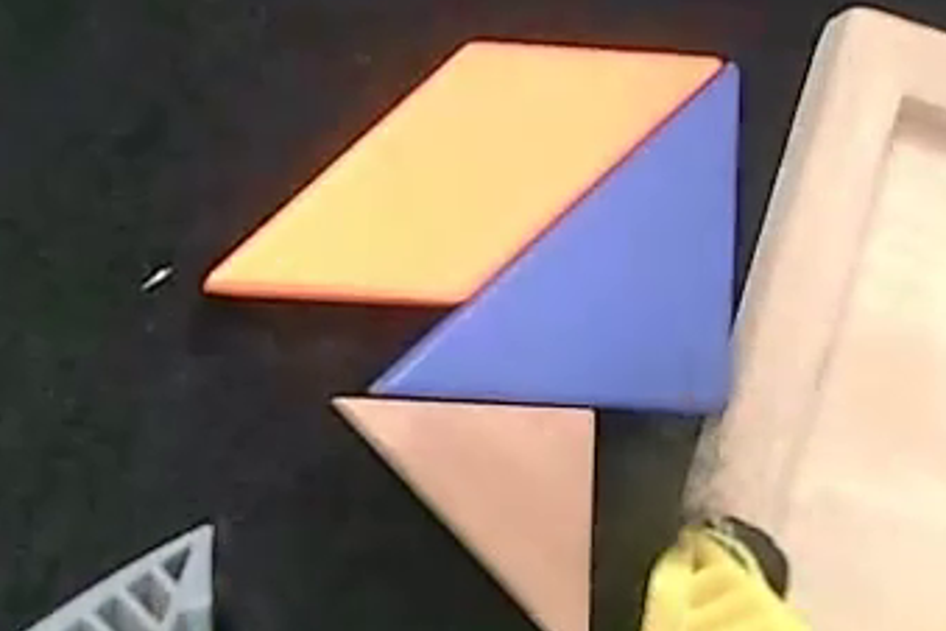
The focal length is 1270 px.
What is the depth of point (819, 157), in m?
0.168
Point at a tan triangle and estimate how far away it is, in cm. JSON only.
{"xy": [509, 481], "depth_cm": 16.2}
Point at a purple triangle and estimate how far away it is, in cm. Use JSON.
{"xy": [618, 297], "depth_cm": 16.2}
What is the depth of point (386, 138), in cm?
16.2
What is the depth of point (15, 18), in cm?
16.9
